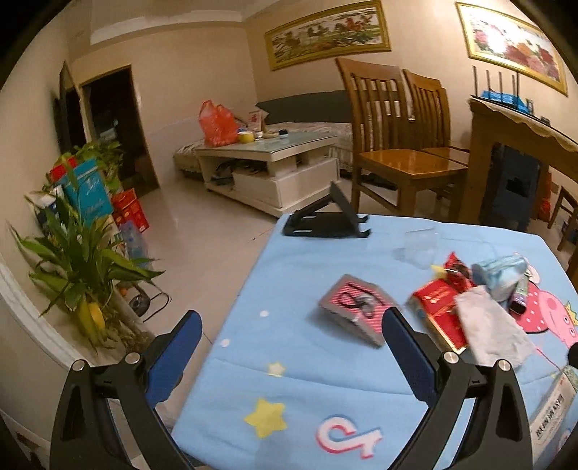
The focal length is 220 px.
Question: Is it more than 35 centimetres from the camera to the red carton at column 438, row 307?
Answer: No.

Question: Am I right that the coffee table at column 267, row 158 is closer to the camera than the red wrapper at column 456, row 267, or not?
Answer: No.

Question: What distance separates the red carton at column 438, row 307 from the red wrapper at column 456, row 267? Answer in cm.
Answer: 7.2 centimetres.

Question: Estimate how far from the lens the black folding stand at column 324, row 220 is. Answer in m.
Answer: 0.383 metres.

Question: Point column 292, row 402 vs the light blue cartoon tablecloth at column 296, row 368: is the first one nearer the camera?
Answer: Yes.

